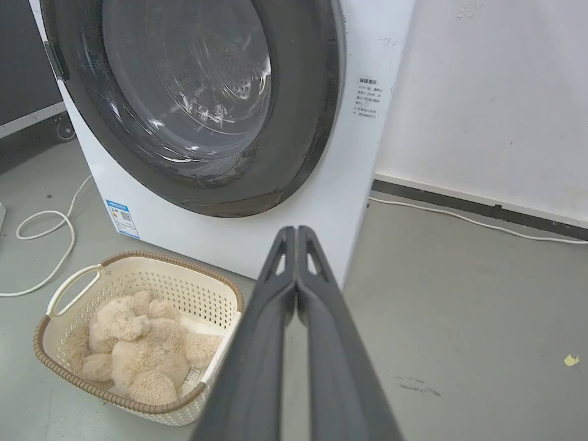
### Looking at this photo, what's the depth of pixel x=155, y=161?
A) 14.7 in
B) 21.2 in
B)

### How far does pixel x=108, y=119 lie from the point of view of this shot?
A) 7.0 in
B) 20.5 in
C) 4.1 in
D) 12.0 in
B)

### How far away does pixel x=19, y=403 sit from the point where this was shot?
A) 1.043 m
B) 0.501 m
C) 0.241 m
B)

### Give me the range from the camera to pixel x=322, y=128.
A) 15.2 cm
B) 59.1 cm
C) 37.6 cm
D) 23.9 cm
C)

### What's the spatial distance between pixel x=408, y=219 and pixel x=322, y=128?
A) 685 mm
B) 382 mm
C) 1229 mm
A)

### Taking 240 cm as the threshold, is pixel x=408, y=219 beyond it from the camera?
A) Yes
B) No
B)

